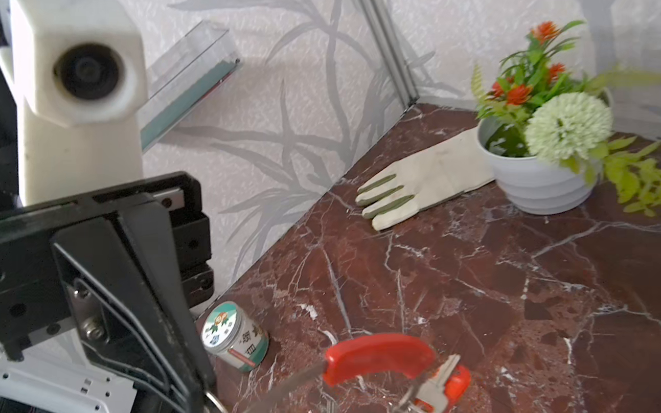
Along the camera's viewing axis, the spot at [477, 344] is 43.7 cm out.
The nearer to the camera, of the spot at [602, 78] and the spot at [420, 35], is the spot at [602, 78].
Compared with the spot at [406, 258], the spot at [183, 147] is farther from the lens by 10.6 cm.
